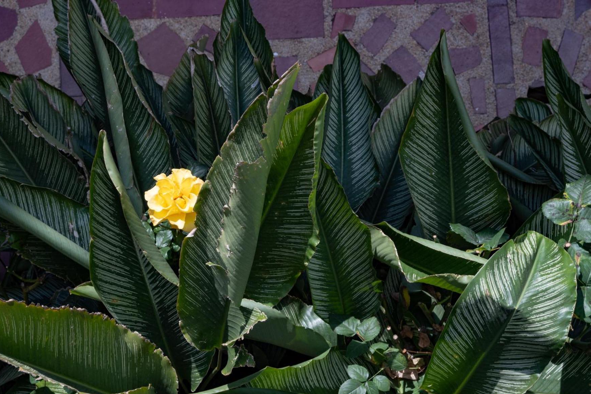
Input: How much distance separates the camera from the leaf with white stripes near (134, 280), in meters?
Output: About 1.210 meters.
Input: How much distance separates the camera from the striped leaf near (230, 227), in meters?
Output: About 1.064 meters.
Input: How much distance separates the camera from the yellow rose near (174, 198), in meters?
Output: About 1.175 meters.
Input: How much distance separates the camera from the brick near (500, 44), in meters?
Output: About 2.227 meters.
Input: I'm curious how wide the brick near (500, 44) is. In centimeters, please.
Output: Maybe 5.0 centimeters.
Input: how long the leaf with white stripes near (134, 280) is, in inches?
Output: 14.2 inches, roughly.
